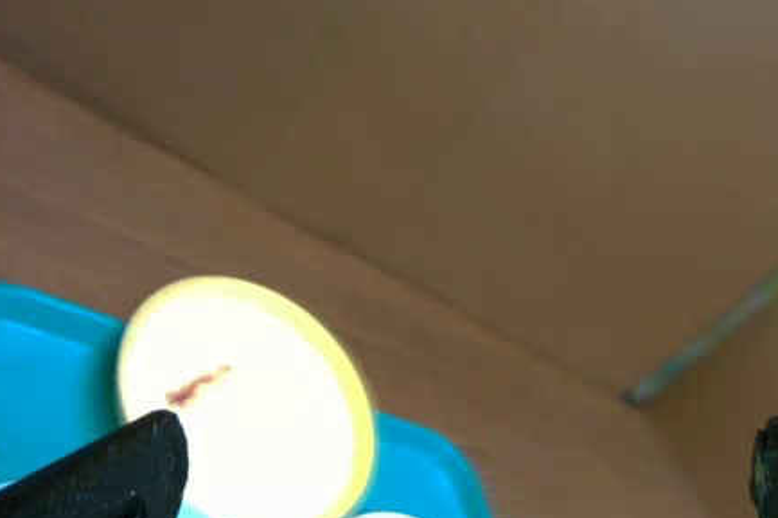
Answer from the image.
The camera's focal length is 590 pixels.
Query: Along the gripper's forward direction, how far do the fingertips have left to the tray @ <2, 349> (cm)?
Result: approx. 17.7cm
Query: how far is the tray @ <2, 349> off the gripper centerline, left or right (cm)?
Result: 24.7cm left
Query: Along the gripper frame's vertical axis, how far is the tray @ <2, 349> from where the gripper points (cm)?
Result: 11.7cm down
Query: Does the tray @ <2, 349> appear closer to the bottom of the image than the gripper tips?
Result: no
